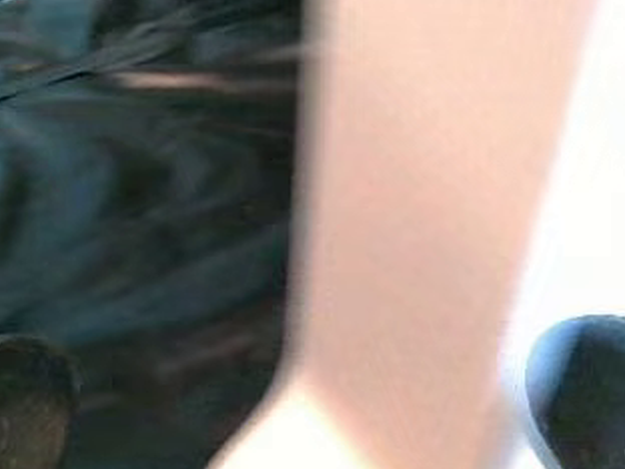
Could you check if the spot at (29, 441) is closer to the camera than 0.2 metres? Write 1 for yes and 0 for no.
1

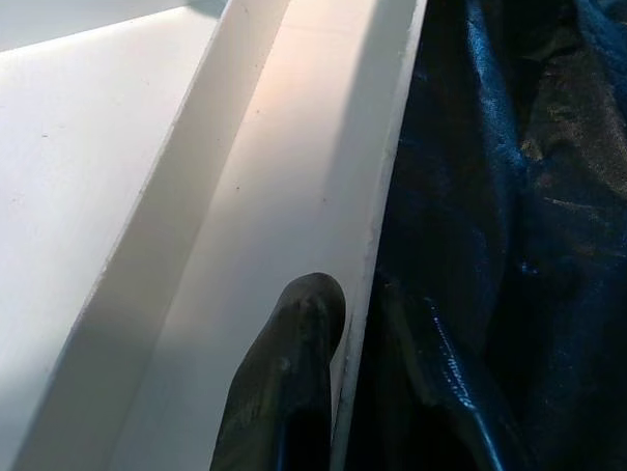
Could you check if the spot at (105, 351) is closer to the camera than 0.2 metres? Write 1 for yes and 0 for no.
1

